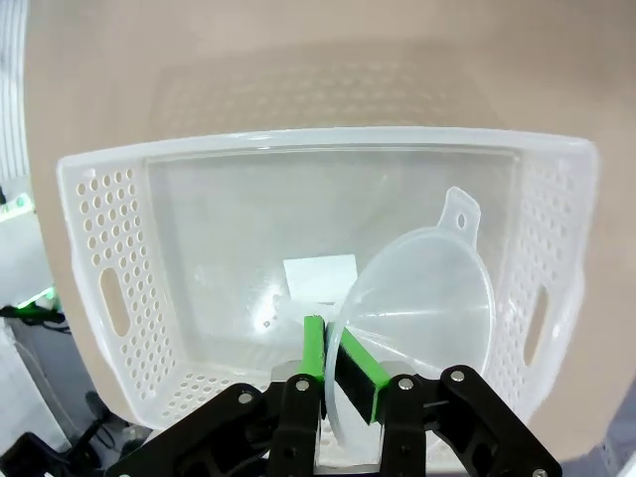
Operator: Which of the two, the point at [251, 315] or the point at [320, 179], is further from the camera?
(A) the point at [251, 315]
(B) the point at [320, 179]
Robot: A
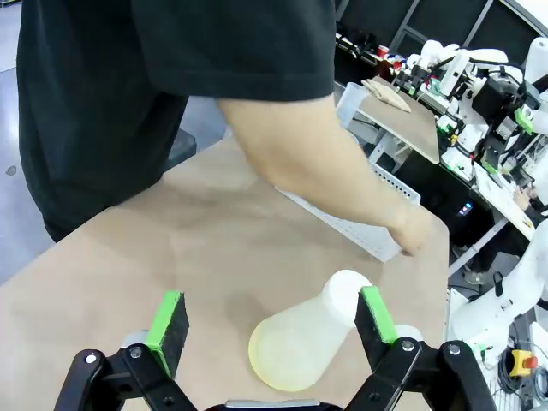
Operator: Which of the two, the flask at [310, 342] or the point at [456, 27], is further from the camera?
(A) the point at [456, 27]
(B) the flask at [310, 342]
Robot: A
